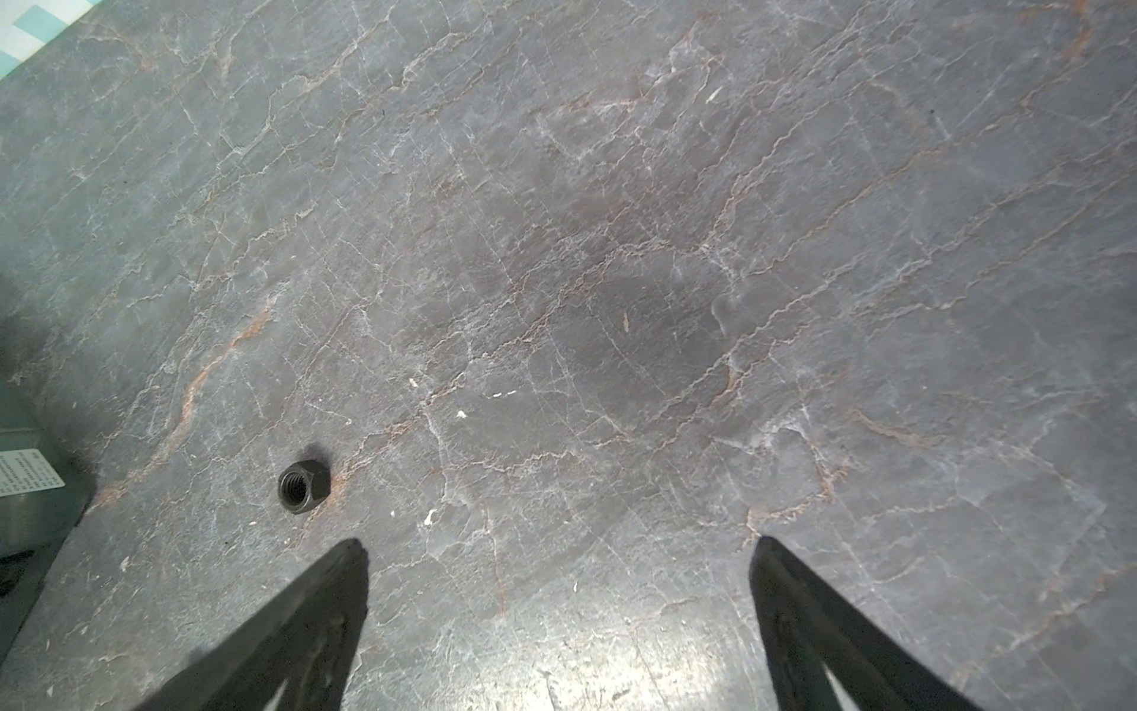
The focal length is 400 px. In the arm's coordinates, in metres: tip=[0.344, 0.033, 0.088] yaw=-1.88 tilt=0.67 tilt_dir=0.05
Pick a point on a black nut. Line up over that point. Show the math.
Black nut: at (305, 480)
Spot straight below the gripper: (603, 497)
Error right in the picture: about -0.142 m
Error up in the picture: about 0.003 m
Picture right, in the arm's axes = (cos(yaw), sin(yaw)) = (cos(-1.88), sin(-1.88)) = (-0.304, -0.953)
Picture up, in the arm's axes = (-sin(yaw), cos(yaw)) = (0.953, -0.304)
Move = error right * picture right + error up * picture up = -0.142 * (-0.304, -0.953) + 0.003 * (0.953, -0.304) = (0.046, 0.134) m
New position = tip + move = (0.344, 0.033) + (0.046, 0.134) = (0.390, 0.167) m
Length of the move = sqrt(0.046^2 + 0.134^2) = 0.142 m
Lined up already (within 0.02 m)? 0.142 >= 0.02, so no
